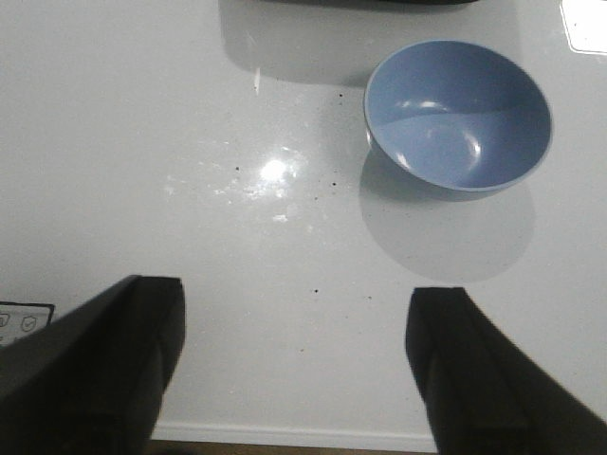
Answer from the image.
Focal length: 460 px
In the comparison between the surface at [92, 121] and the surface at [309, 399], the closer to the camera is the surface at [309, 399].
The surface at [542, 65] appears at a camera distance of 43.5 centimetres.
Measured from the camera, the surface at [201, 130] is 38.6 centimetres away.
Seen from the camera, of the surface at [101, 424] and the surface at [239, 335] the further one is the surface at [239, 335].
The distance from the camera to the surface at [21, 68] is 40.7 centimetres.
